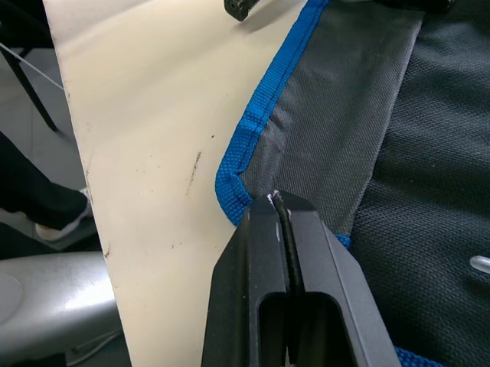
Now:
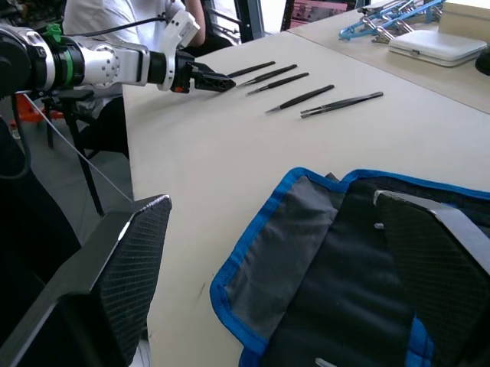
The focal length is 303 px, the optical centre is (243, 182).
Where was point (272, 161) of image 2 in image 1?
out of view
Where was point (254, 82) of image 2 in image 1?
out of view
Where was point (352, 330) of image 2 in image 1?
out of view
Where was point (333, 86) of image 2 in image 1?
out of view
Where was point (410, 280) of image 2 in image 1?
on the gripper
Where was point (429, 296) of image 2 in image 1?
on the gripper
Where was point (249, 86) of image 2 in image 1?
out of view
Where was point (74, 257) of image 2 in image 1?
on the gripper
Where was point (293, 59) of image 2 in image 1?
out of view
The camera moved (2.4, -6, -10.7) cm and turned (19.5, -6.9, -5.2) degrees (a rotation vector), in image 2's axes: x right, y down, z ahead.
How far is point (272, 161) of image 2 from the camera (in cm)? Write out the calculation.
In image 1: out of view, so can't triangulate
Depth ≈ 34.3 cm
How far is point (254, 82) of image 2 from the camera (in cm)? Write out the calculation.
In image 1: out of view, so can't triangulate
Depth ≈ 52.9 cm
